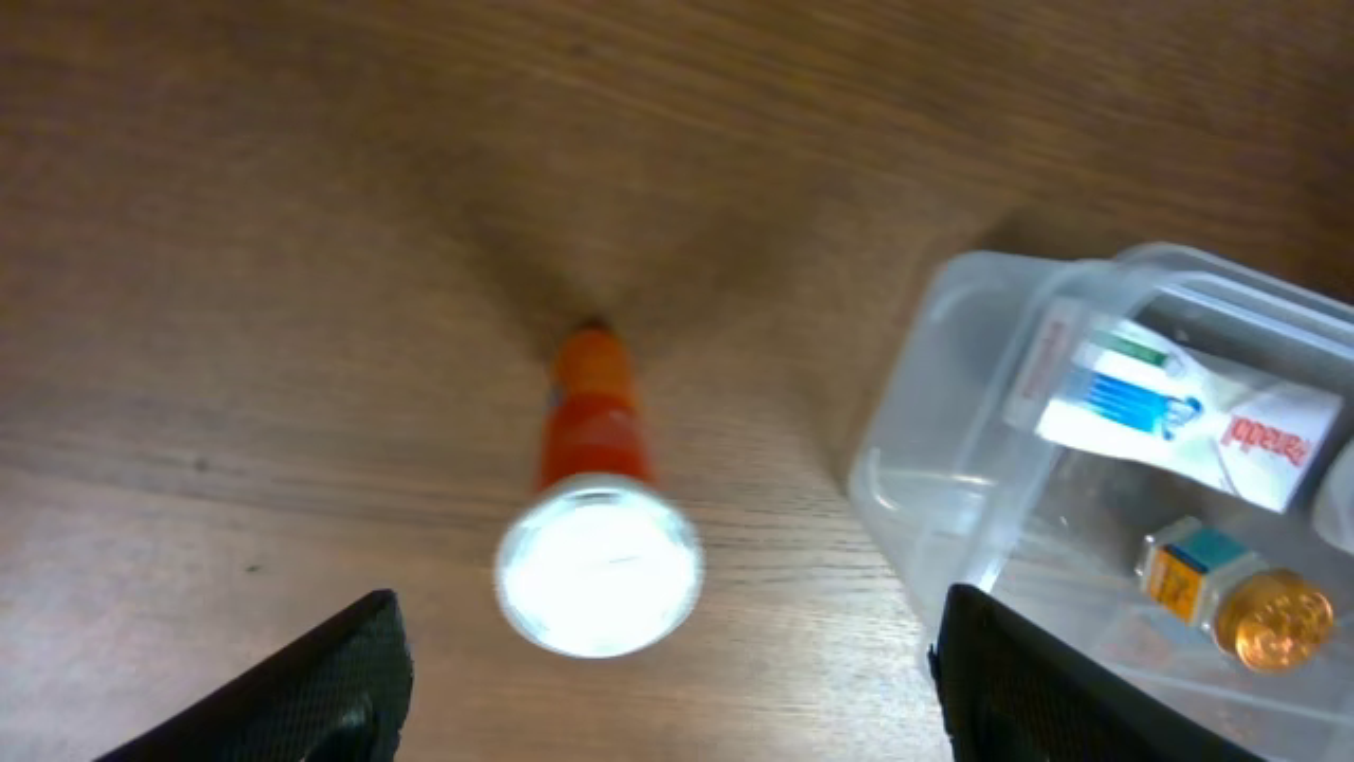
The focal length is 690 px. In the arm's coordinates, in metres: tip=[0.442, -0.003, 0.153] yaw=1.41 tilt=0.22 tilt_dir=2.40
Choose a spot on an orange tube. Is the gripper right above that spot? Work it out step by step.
Orange tube: at (595, 443)
Going straight down, the gripper lands at: (655, 538)
Gap right in the picture ≈ -0.009 m
Gap up in the picture ≈ 0.008 m
Picture right, in the arm's axes = (cos(yaw), sin(yaw)) = (cos(1.41), sin(1.41)) = (0.160, 0.987)
Picture up, in the arm's axes = (-sin(yaw), cos(yaw)) = (-0.987, 0.160)
Move = gap right · picture right + gap up · picture up = -0.009 · (0.160, 0.987) + 0.008 · (-0.987, 0.160) = (-0.009, -0.008) m
Target = tip + move = (0.442, -0.003) + (-0.009, -0.008) = (0.433, -0.011) m
Distance to move = √((-0.009)² + (-0.008)²) = 0.012 m
Lined up (within 0.02 m)? 0.012 < 0.02, so yes
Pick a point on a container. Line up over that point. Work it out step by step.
Container: at (999, 511)
Going straight down, the gripper lands at: (655, 538)
Gap right in the picture ≈ 0.093 m
Gap up in the picture ≈ -0.019 m (as if seen from straight overhead; perspective puts the point's pixel above the landing spot)
Picture right, in the arm's axes = (cos(yaw), sin(yaw)) = (cos(1.41), sin(1.41)) = (0.160, 0.987)
Picture up, in the arm's axes = (-sin(yaw), cos(yaw)) = (-0.987, 0.160)
Move = gap right · picture right + gap up · picture up = 0.093 · (0.160, 0.987) + (-0.019) · (-0.987, 0.160) = (0.034, 0.089) m
Target = tip + move = (0.442, -0.003) + (0.034, 0.089) = (0.476, 0.086) m
Distance to move = √(0.034² + 0.089²) = 0.095 m
Lined up before the move (within 0.02 m)? 0.095 ≥ 0.02, so no
